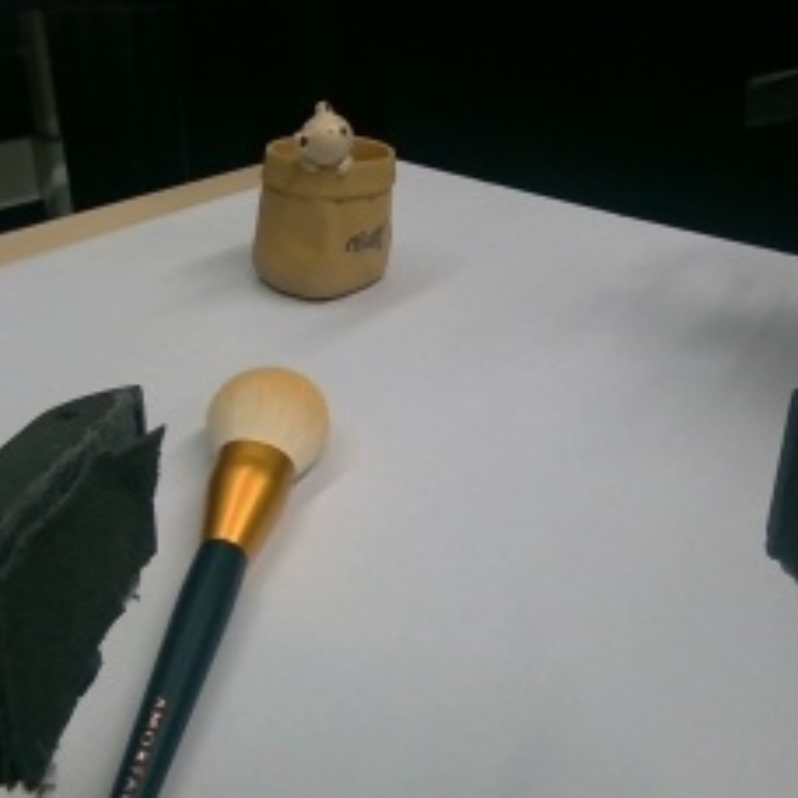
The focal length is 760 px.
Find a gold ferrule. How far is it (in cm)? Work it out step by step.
Location: (253, 474)
Endpoints: (212, 482), (281, 508)
Span in the image = √((281 - 212)² + (508 - 482)²) = 74 px
Physical span ≈ 2.5 cm
Depth = focal length × physical span / span in the image = 760 × 2.5 / 74 = 25.7 cm
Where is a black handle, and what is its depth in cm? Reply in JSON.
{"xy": [211, 582], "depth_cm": 22.8}
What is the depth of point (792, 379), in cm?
39.9
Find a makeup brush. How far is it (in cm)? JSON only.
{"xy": [267, 411], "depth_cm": 28.4}
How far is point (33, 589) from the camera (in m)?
0.07
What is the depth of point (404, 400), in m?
0.35
